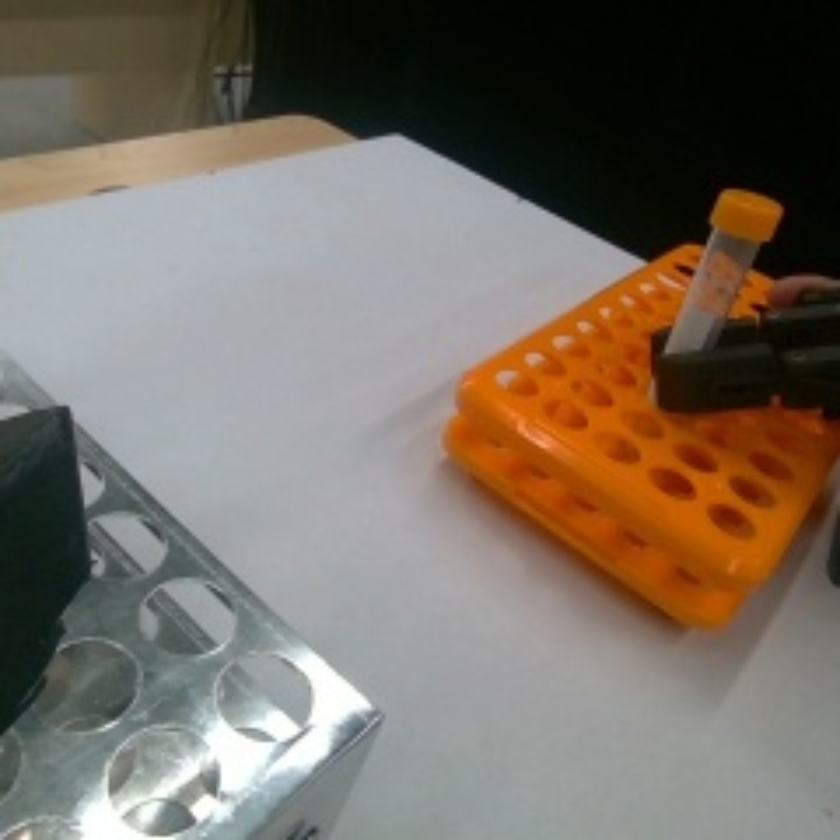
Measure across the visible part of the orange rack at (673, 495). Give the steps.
Real size ≈ 12.8 cm
Opposite edges: (547, 326), (784, 543)
Size in the image = √((784 - 547)² + (543 - 326)²) = 321 px
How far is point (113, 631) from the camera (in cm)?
14.9
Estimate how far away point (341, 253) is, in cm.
44.7
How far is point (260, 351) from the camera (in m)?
0.36
